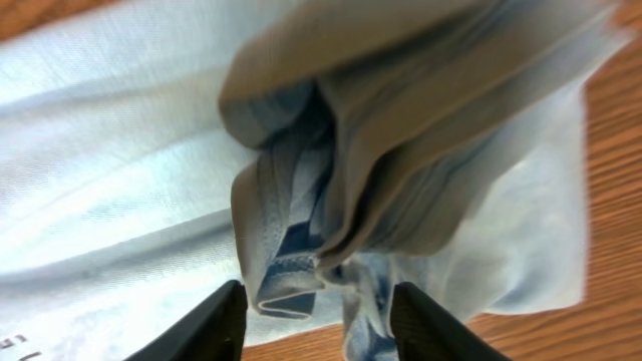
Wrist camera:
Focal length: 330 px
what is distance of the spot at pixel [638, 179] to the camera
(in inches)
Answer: 5.2 inches
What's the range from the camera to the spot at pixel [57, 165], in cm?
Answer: 14.7 centimeters
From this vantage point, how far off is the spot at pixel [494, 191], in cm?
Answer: 12.9 centimeters
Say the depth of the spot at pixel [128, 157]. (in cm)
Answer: 14.3 centimeters
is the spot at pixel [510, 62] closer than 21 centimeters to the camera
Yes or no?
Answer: yes
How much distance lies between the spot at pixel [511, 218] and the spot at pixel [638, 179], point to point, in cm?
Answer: 5.4 centimeters
